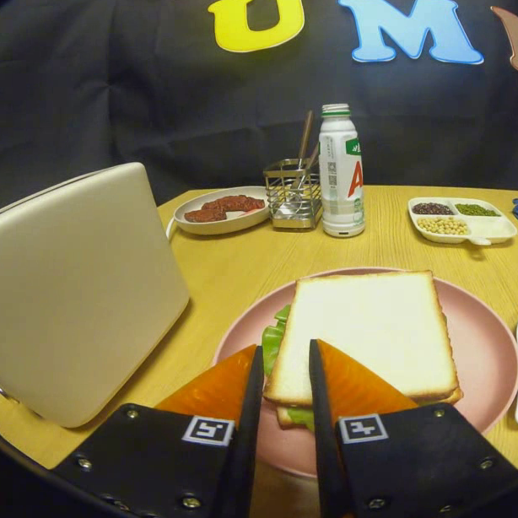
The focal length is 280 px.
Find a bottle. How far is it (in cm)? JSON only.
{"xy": [340, 147], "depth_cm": 33.5}
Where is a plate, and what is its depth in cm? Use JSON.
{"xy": [482, 341], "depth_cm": 16.0}
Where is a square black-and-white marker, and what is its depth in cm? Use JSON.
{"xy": [209, 432], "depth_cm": 6.0}
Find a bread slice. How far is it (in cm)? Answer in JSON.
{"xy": [374, 314], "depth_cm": 17.6}
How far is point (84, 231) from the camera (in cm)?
14.9
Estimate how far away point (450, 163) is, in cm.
62.0
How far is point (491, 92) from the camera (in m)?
0.490
